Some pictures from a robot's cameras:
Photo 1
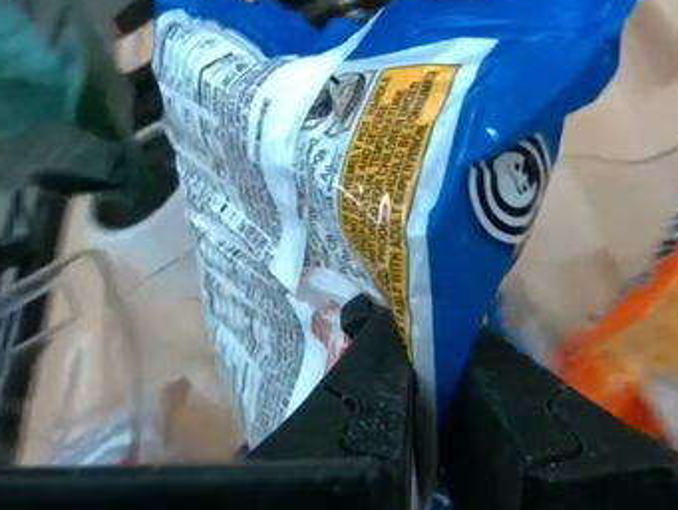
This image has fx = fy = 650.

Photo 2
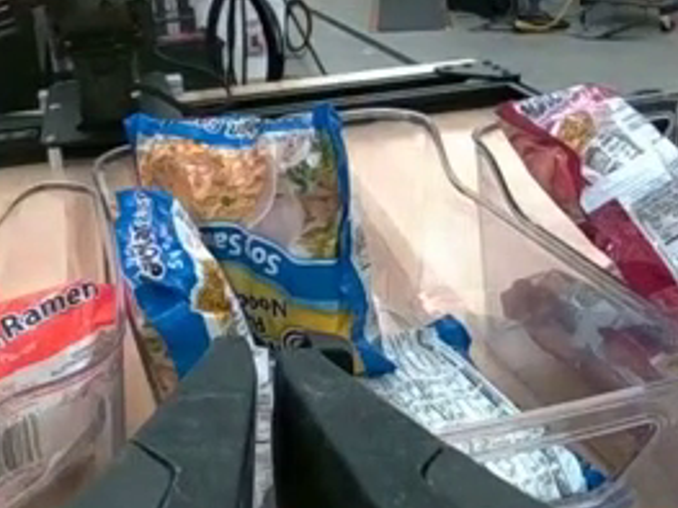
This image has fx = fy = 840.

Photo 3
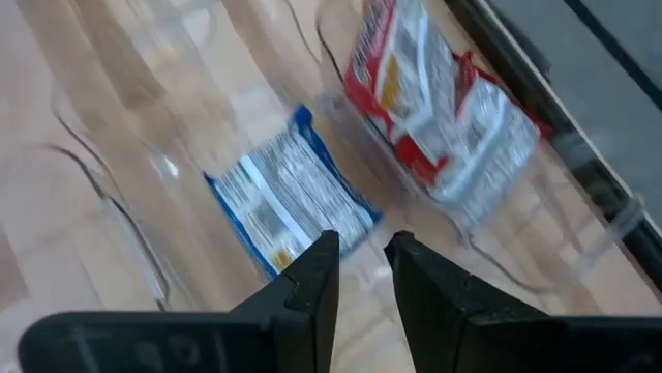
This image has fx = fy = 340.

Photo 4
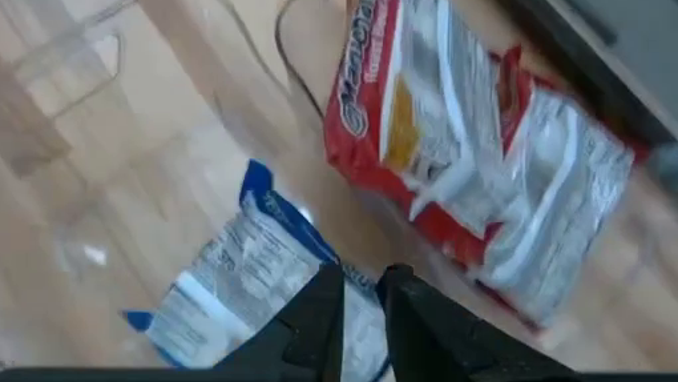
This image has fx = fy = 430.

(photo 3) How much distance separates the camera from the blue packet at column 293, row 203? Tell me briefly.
Approximately 10.5 in.

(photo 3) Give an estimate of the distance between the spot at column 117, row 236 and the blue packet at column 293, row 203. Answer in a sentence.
They're about 6.3 in apart.

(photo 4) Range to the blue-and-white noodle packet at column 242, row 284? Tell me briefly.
About 8.8 in from the camera.

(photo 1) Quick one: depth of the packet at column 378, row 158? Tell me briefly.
About 3.4 in.

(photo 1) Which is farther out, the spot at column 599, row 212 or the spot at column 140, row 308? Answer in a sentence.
The spot at column 140, row 308 is farther.

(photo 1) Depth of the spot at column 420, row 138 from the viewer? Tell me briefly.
3.2 in, roughly.

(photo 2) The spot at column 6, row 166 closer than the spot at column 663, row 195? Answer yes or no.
No.

